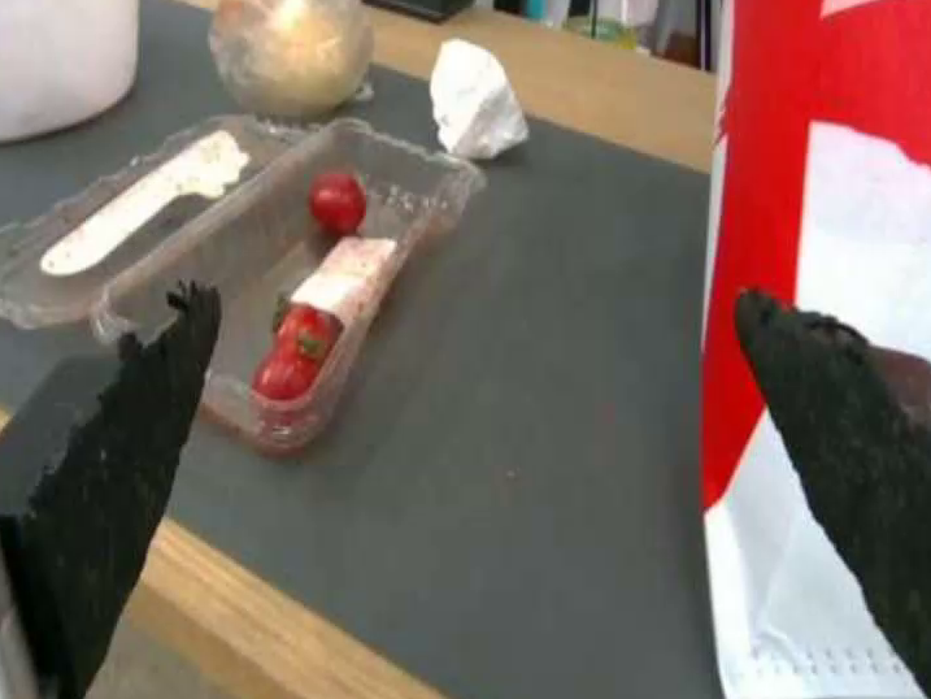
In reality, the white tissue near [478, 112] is 2.1 in wide.
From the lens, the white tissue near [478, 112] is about 16.7 in away.
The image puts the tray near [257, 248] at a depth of 12.8 in.
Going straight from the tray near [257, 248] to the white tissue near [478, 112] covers 6.8 in.
